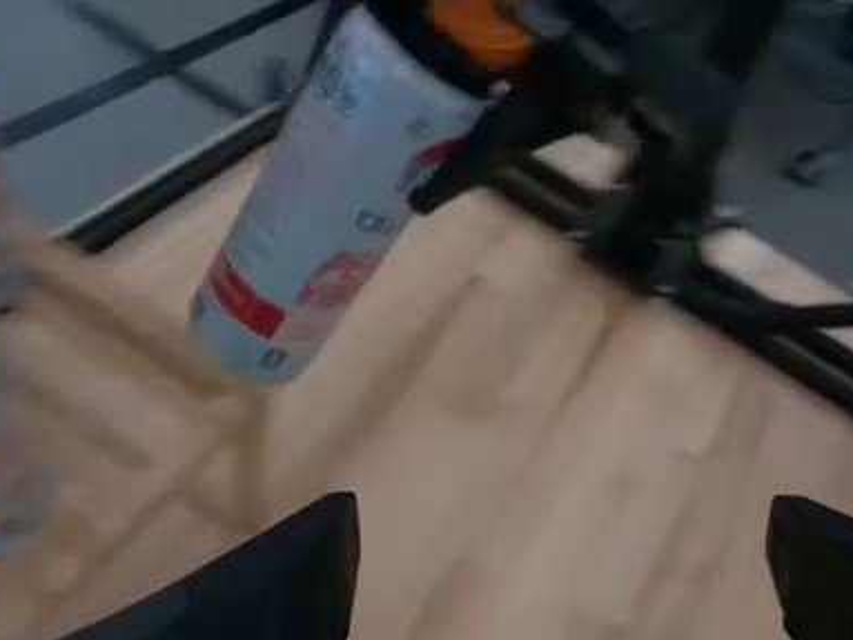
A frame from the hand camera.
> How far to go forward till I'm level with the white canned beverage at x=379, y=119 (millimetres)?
Roughly 163 millimetres.
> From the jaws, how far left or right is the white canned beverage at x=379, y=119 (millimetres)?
55 millimetres left.
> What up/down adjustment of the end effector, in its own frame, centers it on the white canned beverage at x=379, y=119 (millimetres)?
64 millimetres up.
